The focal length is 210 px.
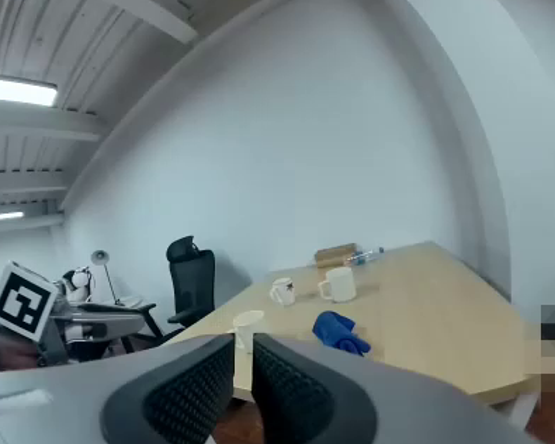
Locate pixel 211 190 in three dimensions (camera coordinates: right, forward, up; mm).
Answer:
(-492, 1528, 242)

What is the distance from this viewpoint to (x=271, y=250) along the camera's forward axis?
1.408 meters

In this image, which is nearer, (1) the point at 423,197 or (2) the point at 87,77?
(1) the point at 423,197

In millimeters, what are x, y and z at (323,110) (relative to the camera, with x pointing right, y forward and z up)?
(282, 1172, 652)

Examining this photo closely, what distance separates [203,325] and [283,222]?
802 mm

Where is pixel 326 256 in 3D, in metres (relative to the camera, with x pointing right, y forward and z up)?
(0.276, 1.171, -0.190)

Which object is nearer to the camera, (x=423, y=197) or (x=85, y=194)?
(x=423, y=197)

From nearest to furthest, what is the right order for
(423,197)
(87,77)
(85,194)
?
(423,197) → (87,77) → (85,194)

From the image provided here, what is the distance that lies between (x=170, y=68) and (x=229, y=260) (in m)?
1.667

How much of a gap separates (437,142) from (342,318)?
105.6 centimetres

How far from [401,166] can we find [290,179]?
0.632 m

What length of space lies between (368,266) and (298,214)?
533 millimetres

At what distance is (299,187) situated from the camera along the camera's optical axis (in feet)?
4.234

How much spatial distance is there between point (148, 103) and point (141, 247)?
1.484m

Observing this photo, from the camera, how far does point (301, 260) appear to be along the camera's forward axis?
133.8 cm

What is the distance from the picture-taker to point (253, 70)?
4.218ft

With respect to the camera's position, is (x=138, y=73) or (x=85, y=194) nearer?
(x=138, y=73)

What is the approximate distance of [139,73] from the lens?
1.546 m

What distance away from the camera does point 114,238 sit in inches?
84.91

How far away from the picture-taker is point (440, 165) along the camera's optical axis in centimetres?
97.3

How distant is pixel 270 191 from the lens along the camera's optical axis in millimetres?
1364

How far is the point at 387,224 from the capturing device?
1117 millimetres

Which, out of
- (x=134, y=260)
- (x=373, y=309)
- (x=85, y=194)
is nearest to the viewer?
(x=373, y=309)
